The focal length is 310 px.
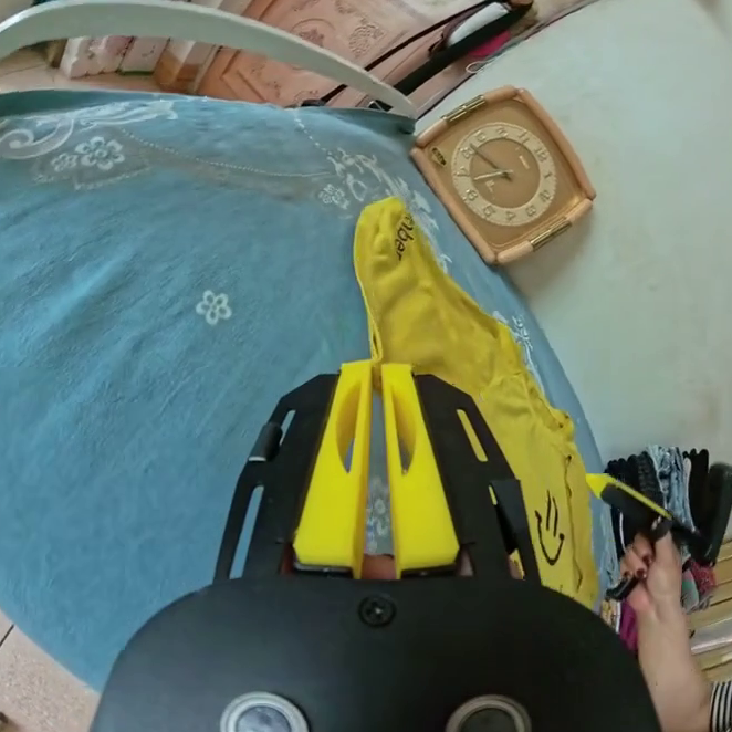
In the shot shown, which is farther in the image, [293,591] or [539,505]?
[539,505]

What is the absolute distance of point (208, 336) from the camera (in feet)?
0.590

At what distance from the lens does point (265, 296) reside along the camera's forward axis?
8.85 inches

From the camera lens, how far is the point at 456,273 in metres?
0.543

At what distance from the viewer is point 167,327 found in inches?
6.38

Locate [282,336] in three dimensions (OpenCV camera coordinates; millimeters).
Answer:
(-61, -21, 222)

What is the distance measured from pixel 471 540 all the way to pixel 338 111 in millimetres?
674

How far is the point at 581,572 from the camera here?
0.461 meters

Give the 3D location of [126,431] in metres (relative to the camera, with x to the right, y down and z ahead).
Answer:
(-0.119, 0.032, 0.126)

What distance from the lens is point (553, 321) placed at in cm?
86.9

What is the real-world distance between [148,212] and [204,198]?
54 mm

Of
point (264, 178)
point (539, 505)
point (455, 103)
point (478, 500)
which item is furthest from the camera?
point (455, 103)

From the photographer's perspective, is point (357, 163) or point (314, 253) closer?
point (314, 253)

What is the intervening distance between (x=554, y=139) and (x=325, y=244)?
750mm

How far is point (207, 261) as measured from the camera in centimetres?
19.8

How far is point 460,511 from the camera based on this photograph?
2.67 inches

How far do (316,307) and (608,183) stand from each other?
908 mm

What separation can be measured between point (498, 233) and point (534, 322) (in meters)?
0.297

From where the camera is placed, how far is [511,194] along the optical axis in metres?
0.675

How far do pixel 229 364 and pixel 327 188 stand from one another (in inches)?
11.01

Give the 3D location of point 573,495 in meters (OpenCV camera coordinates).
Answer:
(0.459, 0.287, 0.560)

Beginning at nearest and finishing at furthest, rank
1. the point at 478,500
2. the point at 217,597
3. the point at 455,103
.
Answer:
the point at 217,597 < the point at 478,500 < the point at 455,103
